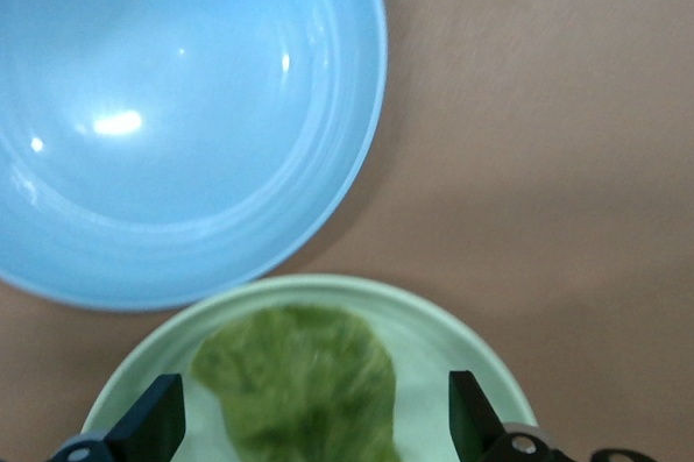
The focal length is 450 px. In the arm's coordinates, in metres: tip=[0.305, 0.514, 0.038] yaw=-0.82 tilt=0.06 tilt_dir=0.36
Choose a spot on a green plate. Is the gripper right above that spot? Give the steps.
Green plate: at (467, 335)
Where the gripper would land: (320, 351)
Offset right in the picture ≈ 0.059 m
Offset up in the picture ≈ 0.011 m
Picture right, in the arm's axes = (cos(yaw), sin(yaw)) = (cos(-0.82), sin(-0.82)) = (0.682, -0.731)
Picture up, in the arm's axes = (-sin(yaw), cos(yaw)) = (0.731, 0.682)
Move = offset right × picture right + offset up × picture up = 0.059 × (0.682, -0.731) + 0.011 × (0.731, 0.682) = (0.048, -0.036) m
New position = tip + move = (0.305, 0.514) + (0.048, -0.036) = (0.353, 0.478) m
Length of the move = √(0.048² + (-0.036)²) = 0.060 m
Lined up (within 0.02 m)? 0.060 ≥ 0.02, so no
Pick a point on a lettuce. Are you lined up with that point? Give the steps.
Lettuce: at (305, 395)
Where the gripper would land: (320, 351)
Offset right in the picture ≈ -0.006 m
Offset up in the picture ≈ -0.019 m
Picture right, in the arm's axes = (cos(yaw), sin(yaw)) = (cos(-0.82), sin(-0.82)) = (0.682, -0.731)
Picture up, in the arm's axes = (-sin(yaw), cos(yaw)) = (0.731, 0.682)
Move = offset right × picture right + offset up × picture up = -0.006 × (0.682, -0.731) + (-0.019) × (0.731, 0.682) = (-0.018, -0.009) m
New position = tip + move = (0.305, 0.514) + (-0.018, -0.009) = (0.287, 0.505) m
Length of the move = √((-0.018)² + (-0.009)²) = 0.02012 m
Lined up (within 0.02 m)? 0.02012 ≥ 0.02, so no
